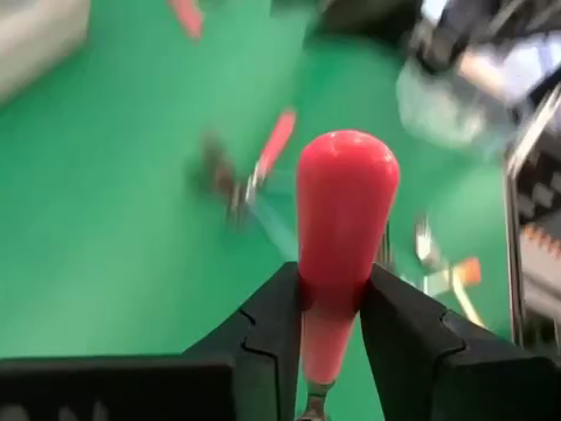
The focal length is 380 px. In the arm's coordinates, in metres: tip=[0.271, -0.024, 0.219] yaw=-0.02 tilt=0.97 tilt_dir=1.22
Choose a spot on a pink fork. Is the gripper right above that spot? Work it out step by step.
Pink fork: at (339, 222)
Going straight down, the gripper lands at: (185, 379)
Gap right in the picture ≈ -0.016 m (as if seen from straight overhead; perspective puts the point's pixel right of the landing spot)
Gap up in the picture ≈ -0.001 m
Picture right, in the arm's axes = (cos(yaw), sin(yaw)) = (cos(-0.02), sin(-0.02)) = (1.000, -0.020)
Picture up, in the arm's axes = (-sin(yaw), cos(yaw)) = (0.020, 1.000)
Move = gap right × picture right + gap up × picture up = -0.016 × (1.000, -0.020) + (-0.001) × (0.020, 1.000) = (-0.016, -0.001) m
New position = tip + move = (0.271, -0.024) + (-0.016, -0.001) = (0.255, -0.025) m
Length of the move = √((-0.016)² + (-0.001)²) = 0.016 m
Lined up (within 0.02 m)? 0.016 < 0.02, so yes
